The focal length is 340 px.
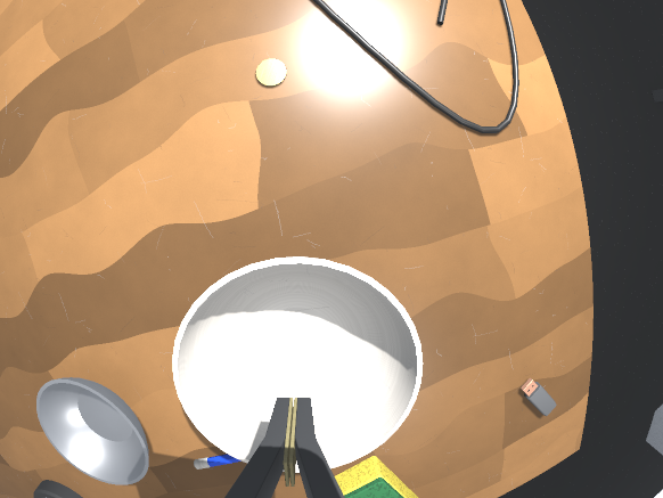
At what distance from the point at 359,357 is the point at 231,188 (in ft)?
0.43

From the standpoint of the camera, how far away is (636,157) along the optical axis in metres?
1.15

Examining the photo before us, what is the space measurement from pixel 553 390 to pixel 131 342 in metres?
0.35

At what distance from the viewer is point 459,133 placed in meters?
0.20

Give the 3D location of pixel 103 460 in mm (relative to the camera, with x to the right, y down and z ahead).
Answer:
(-190, 174, 195)

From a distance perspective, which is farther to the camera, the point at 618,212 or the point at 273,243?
the point at 618,212

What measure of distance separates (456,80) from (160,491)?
16.20 inches

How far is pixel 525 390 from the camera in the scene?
232 millimetres

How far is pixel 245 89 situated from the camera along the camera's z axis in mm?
183

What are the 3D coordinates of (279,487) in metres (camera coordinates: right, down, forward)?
(-0.042, 0.200, 0.232)

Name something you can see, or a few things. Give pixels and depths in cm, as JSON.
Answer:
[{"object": "plug", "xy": [538, 397], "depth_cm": 23.2}, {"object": "bowl", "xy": [297, 356], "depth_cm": 20.9}, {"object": "coin", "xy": [271, 72], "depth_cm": 18.1}]

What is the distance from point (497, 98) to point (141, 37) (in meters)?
0.24

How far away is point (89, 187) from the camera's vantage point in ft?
0.59

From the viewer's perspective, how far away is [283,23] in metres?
0.18

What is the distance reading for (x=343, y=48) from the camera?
18.4 cm

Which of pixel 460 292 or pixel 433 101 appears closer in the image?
pixel 433 101

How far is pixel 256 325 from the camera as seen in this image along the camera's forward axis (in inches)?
7.97
